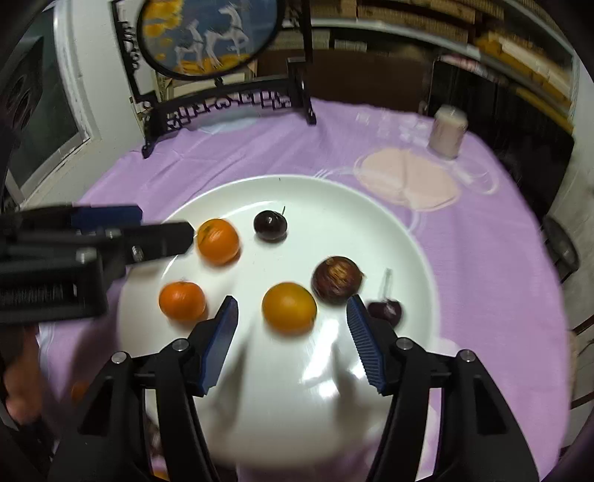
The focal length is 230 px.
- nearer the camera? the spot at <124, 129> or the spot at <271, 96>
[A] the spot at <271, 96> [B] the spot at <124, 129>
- [A]
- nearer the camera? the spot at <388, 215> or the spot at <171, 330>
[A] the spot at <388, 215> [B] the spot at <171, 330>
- [B]
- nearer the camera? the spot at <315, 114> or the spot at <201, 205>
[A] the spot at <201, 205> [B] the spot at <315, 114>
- [A]
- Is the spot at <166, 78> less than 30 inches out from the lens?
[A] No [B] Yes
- [A]
